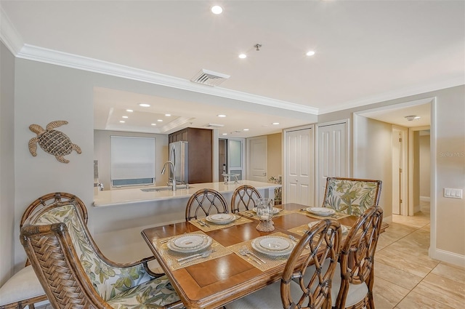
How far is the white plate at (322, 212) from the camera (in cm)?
212.3
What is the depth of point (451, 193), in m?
2.711
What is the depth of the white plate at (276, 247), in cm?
126.1
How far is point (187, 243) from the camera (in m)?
1.312
